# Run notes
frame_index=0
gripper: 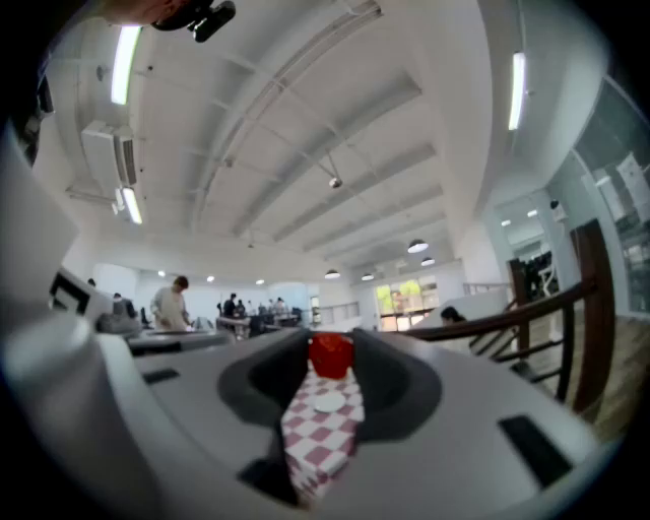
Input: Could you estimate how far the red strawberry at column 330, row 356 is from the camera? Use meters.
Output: 0.10
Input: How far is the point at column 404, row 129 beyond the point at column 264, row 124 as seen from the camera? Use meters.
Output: 0.32
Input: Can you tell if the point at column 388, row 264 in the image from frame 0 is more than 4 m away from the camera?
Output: yes
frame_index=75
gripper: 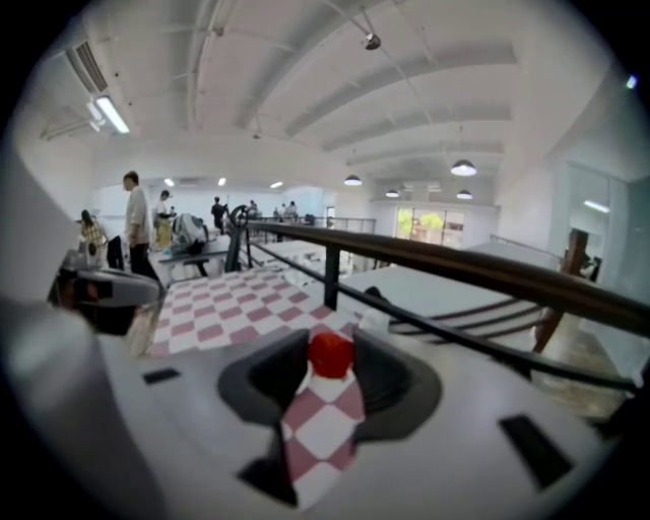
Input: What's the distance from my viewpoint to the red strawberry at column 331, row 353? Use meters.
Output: 0.10
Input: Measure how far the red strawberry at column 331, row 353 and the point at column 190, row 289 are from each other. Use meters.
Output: 0.87
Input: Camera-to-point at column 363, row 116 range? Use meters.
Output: 2.94
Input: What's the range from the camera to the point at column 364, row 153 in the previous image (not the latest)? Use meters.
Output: 2.56
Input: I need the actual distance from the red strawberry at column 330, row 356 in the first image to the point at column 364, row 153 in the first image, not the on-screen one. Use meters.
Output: 3.27
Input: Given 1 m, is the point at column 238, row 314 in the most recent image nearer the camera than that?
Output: yes
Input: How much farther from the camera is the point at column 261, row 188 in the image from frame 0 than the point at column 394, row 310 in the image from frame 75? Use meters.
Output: 2.59
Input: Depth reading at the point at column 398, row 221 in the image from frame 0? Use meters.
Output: 4.68
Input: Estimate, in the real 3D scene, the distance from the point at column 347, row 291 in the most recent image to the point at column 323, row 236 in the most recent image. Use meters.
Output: 0.25
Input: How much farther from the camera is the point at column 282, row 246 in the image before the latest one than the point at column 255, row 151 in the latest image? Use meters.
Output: 2.04
